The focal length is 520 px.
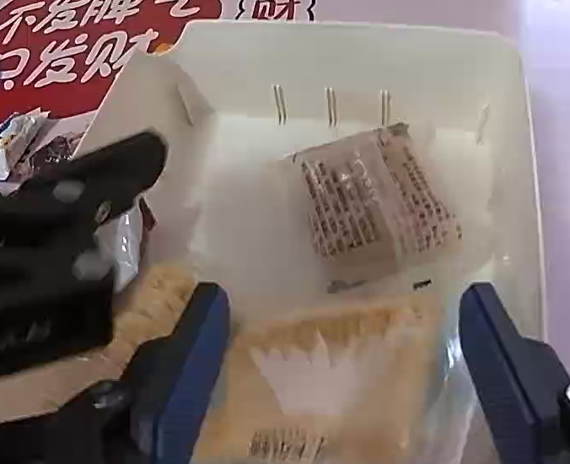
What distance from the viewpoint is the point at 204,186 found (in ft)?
1.149

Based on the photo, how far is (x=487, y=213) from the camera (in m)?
0.303

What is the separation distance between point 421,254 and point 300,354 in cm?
8.7

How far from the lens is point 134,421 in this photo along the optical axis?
8.2 cm

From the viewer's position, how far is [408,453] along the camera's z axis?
176mm

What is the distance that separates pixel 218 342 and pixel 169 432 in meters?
0.036

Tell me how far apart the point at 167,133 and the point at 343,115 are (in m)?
0.125

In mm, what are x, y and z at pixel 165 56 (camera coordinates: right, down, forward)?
(-84, -118, 334)

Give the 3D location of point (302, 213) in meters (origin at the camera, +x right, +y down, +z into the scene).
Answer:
(0.011, -0.011, 0.327)

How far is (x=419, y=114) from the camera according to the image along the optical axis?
332 millimetres

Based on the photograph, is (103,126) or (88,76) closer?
(103,126)

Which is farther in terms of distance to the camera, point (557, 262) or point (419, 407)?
point (557, 262)

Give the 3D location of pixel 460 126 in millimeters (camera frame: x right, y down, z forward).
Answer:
(119, -70, 329)

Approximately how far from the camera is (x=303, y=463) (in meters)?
0.183

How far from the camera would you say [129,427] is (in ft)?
0.270

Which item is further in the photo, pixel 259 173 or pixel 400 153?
pixel 259 173

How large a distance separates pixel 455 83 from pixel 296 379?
0.209m

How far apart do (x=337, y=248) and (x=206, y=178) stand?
0.127m

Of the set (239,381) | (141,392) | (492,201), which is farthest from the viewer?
(492,201)

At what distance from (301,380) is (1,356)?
137 mm

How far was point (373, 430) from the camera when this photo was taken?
181 millimetres

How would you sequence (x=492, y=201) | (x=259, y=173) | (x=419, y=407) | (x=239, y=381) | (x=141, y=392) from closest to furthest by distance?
(x=141, y=392) → (x=419, y=407) → (x=239, y=381) → (x=492, y=201) → (x=259, y=173)

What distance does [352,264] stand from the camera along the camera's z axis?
0.882ft
